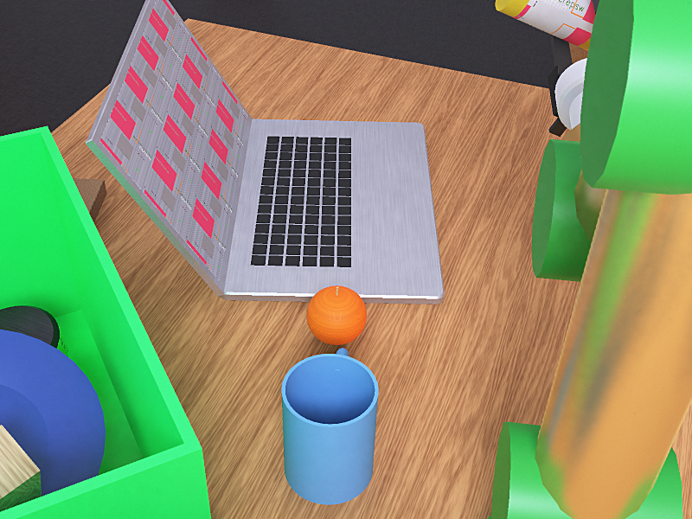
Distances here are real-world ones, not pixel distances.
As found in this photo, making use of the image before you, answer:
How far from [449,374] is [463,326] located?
0.231 feet

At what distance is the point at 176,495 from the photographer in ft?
1.771

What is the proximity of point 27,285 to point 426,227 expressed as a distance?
445 millimetres

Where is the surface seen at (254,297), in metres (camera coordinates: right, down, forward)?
(-0.097, 0.041, 0.941)

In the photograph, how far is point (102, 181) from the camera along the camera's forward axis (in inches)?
42.10

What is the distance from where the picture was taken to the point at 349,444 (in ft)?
2.316

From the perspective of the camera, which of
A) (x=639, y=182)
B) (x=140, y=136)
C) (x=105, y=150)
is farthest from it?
(x=140, y=136)

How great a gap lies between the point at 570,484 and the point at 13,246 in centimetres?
56.4

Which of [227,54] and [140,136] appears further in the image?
[227,54]

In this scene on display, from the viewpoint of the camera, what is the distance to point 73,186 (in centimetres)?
72.4

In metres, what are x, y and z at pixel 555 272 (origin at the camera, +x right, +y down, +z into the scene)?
(0.149, 0.010, 0.627)

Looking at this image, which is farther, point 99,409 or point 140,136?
point 140,136

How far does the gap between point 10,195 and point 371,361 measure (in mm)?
377

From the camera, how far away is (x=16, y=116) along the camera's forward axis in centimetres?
262.0

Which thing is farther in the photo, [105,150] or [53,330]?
[105,150]

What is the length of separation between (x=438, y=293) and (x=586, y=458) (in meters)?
0.428

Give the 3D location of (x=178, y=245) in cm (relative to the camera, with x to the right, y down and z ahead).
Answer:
(-17.0, -1.4, 89.4)

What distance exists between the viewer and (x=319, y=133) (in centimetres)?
118.3

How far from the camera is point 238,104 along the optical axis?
118.0 cm

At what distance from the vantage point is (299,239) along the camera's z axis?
3.307 feet

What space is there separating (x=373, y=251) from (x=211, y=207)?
18.8 centimetres

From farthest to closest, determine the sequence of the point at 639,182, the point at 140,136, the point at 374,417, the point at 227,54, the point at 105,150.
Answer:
1. the point at 227,54
2. the point at 140,136
3. the point at 105,150
4. the point at 374,417
5. the point at 639,182

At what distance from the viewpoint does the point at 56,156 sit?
29.82 inches
